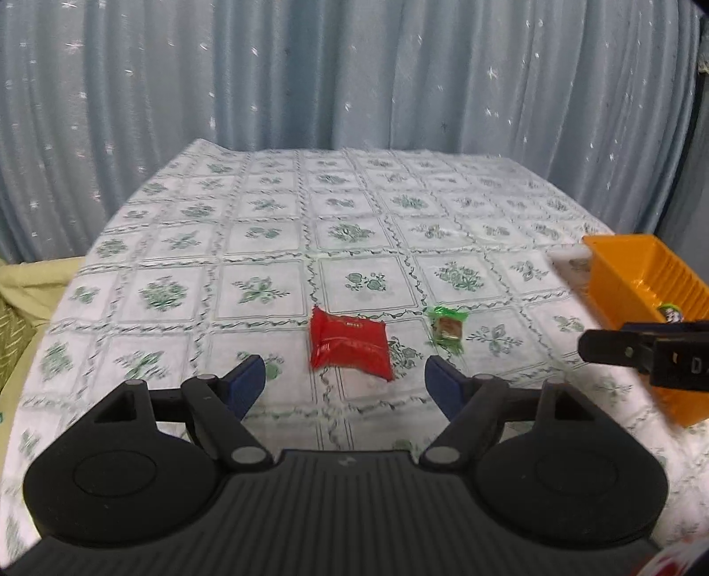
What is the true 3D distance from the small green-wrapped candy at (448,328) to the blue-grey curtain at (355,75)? 22.2 in
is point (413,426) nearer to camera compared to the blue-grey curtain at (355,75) yes
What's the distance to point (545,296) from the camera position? 12.5 in
